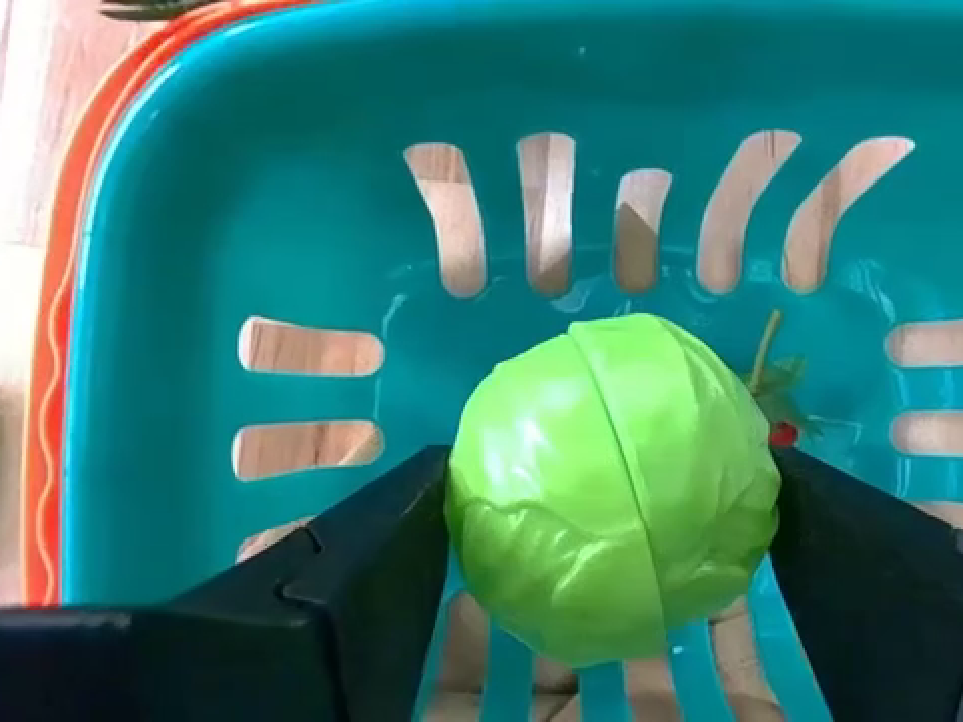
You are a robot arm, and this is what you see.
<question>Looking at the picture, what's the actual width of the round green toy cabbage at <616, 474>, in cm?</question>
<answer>~5.0cm.</answer>
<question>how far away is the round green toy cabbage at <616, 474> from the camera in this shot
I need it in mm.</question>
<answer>~86mm.</answer>
